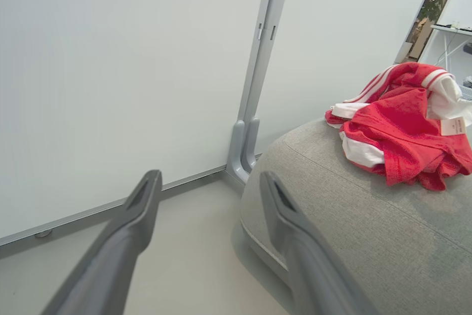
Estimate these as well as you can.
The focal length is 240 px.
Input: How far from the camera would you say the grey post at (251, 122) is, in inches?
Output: Maybe 31.1 in.
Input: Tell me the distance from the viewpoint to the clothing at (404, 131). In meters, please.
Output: 0.366 m.
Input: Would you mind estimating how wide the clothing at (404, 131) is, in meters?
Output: 0.168 m wide.
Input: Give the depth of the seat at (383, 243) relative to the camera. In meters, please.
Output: The seat at (383, 243) sits about 0.336 m away.
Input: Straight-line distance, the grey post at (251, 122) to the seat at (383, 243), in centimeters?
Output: Around 52.5 cm, point to point.
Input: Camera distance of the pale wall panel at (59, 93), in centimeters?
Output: The camera is 42.8 cm from the pale wall panel at (59, 93).
